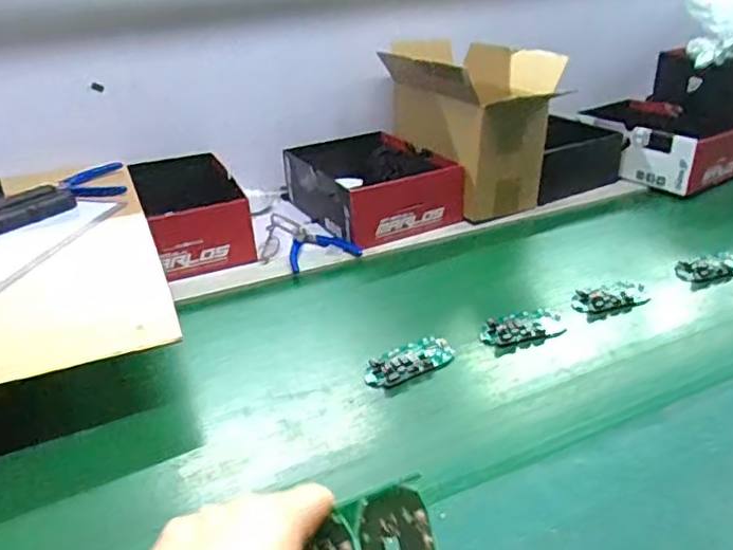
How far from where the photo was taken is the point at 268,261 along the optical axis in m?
0.808

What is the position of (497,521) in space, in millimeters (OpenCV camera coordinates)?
(96, 180, 453)

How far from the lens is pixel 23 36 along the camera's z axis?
0.820 meters

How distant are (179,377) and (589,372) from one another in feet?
1.337

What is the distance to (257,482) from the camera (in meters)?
0.514

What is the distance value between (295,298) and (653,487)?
444mm

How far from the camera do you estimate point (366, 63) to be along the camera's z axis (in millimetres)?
1027

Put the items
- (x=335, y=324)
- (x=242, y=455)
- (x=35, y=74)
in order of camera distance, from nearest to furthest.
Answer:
1. (x=242, y=455)
2. (x=335, y=324)
3. (x=35, y=74)

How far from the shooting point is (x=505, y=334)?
65.9 cm

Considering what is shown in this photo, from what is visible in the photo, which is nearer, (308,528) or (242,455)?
(308,528)

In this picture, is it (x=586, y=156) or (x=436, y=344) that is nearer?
(x=436, y=344)

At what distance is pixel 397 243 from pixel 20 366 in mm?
481

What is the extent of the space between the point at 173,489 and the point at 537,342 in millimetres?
383

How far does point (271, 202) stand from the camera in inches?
38.79

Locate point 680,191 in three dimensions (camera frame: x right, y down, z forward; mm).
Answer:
(466, -123, 914)

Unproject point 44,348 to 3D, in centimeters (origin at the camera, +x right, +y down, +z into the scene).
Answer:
(-28.1, 6.4, 55.4)

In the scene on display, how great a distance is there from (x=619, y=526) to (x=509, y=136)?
1.694 ft

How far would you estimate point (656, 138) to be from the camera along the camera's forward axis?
2.994 ft

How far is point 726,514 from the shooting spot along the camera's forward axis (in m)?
0.465

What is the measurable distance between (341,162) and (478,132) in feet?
0.910

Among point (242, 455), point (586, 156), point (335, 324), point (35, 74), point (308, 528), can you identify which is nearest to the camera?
point (308, 528)

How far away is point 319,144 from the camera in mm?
1016
